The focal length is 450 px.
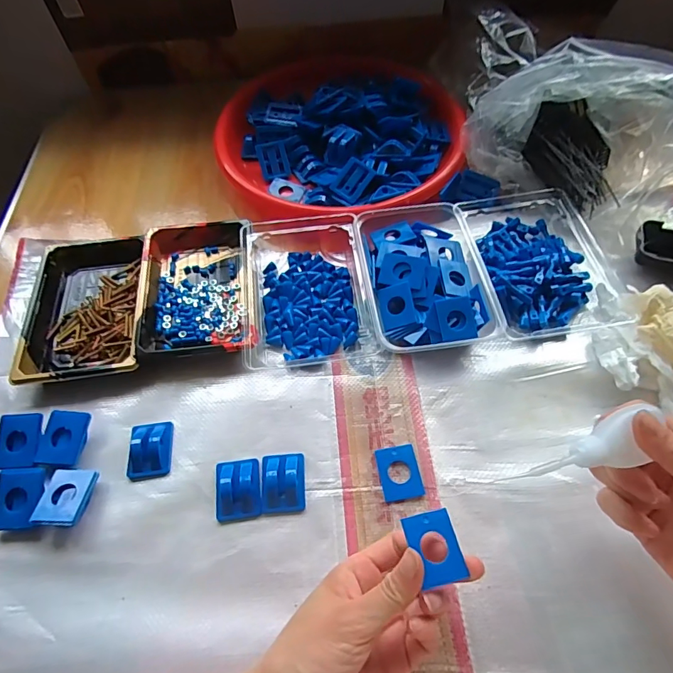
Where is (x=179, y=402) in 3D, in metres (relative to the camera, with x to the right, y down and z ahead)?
(-0.140, 0.059, 0.398)

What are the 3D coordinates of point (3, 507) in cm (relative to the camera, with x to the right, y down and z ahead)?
(-25.5, 13.1, 34.0)

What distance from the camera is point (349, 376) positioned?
0.404 meters

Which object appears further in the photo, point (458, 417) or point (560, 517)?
point (458, 417)

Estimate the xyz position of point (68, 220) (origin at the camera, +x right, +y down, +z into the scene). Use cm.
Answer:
(-31.5, -13.6, 52.3)

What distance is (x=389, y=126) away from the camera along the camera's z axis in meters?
0.525

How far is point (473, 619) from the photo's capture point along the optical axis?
0.303m

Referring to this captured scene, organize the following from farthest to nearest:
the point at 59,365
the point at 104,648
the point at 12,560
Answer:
the point at 59,365 > the point at 12,560 > the point at 104,648

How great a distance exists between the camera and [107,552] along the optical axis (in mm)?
335

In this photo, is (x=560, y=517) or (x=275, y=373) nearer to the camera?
(x=560, y=517)

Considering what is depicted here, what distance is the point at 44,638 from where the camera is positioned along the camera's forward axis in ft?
0.993

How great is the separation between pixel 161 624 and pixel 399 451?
0.686 ft

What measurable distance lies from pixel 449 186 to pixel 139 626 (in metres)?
0.485

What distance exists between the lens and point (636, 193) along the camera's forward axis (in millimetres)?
471

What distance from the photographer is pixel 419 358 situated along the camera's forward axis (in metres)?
0.415

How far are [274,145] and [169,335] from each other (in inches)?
10.77

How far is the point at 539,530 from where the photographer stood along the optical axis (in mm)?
331

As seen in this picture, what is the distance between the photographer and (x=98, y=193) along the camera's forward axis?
1.803 ft

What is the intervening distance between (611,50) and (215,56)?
0.513m

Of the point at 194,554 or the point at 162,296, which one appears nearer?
the point at 194,554

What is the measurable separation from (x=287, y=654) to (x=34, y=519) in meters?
0.218

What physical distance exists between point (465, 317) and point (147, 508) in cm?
30.7

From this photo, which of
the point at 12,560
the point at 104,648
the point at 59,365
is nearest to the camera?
the point at 104,648
